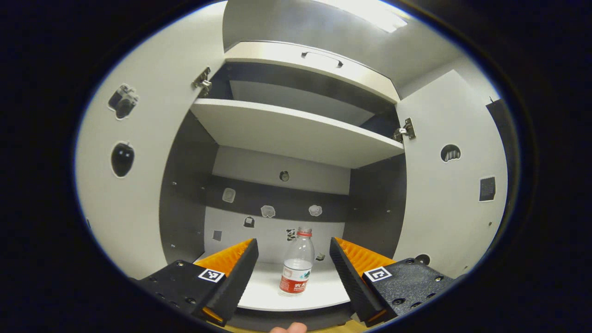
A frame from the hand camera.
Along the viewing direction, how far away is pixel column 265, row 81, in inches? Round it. 13 in
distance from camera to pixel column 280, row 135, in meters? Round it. 0.32 m
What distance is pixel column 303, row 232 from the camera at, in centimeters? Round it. 25 cm
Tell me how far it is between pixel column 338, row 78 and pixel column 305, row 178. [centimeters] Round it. 35 cm
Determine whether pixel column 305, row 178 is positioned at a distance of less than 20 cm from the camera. No
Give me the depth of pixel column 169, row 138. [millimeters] 162 mm
